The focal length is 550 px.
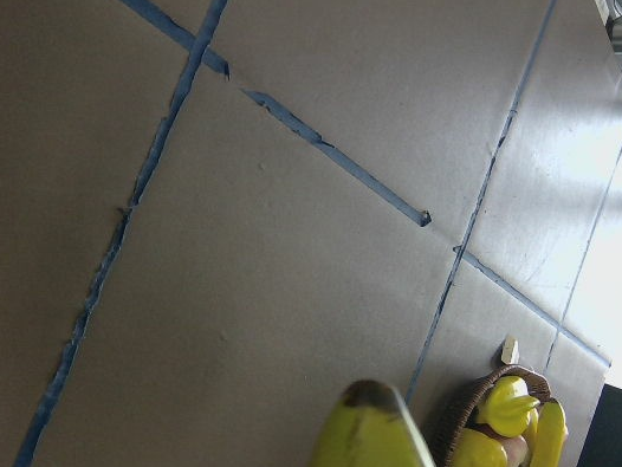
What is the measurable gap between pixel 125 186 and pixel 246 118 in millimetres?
98

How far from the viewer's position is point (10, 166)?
0.271 meters

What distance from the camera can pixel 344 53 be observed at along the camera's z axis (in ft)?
1.411

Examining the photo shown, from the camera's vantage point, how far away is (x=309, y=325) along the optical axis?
18.09 inches

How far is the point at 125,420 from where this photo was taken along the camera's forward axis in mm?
346

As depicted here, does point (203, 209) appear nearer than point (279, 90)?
Yes

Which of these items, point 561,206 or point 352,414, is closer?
point 352,414

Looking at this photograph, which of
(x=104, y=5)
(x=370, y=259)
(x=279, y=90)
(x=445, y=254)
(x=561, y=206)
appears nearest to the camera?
(x=104, y=5)

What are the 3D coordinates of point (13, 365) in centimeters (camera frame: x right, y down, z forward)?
(-16.0, 7.1, 28.9)

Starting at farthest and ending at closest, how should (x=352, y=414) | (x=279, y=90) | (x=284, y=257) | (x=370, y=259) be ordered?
(x=370, y=259) > (x=284, y=257) > (x=279, y=90) > (x=352, y=414)

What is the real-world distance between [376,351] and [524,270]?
12.78 inches

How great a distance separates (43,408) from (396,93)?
0.364 m

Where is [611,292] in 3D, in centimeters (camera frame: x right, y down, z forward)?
(59.0, 11.7, 109.3)

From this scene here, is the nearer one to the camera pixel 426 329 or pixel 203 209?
pixel 203 209

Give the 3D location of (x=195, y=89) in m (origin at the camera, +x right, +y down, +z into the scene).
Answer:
(-0.071, -0.089, 0.341)

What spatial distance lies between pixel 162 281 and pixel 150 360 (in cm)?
5.2

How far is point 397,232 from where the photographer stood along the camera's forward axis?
52.7cm

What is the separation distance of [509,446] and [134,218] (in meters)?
0.545

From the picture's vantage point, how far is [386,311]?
537 millimetres

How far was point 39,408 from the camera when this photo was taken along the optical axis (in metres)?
0.303

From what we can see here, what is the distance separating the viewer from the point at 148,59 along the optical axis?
315 mm

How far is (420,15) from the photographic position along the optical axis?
0.490 metres

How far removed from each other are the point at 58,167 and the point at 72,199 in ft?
0.062
